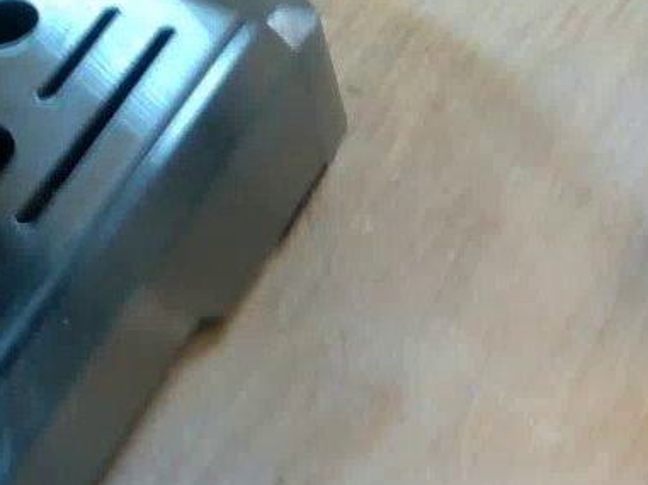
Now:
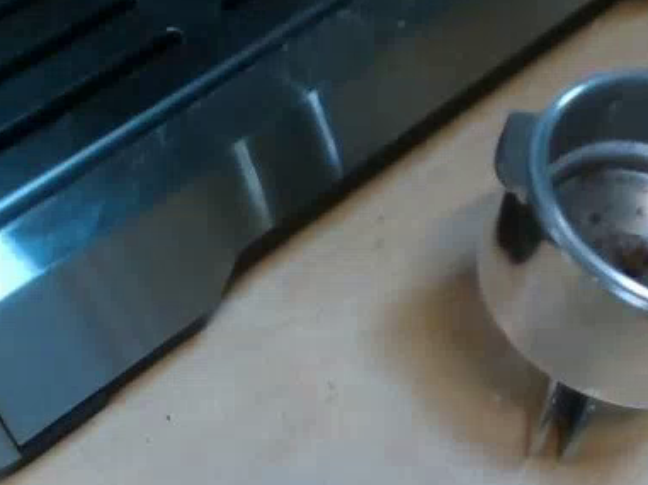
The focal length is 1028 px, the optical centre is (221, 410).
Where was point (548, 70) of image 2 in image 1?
[131, 451]
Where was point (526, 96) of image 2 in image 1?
out of view
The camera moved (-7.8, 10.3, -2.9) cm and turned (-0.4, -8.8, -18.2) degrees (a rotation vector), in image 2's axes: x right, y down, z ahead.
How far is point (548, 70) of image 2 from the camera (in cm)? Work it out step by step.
Same point in image 1: (131, 451)
Lens distortion: small
With the camera's turn undone = (131, 451) rotated by (0.4, 8.8, 18.2) degrees = (279, 439)
Disparity in y = 439 - 70 = 369 px
Pixels from centre = 439 - 410 = 29 px
Depth = (focal length * move down - pixels from centre * move ahead) / disparity = (1028 * 10.3 - 29 * (-2.9)) / 369 = (10588.4 - (-84.1)) / 369 = 10672.5 / 369 = 28.9 cm
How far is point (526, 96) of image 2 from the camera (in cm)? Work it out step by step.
Same point in image 1: out of view, so can't triangulate
Depth by eye ≈ 29.0 cm
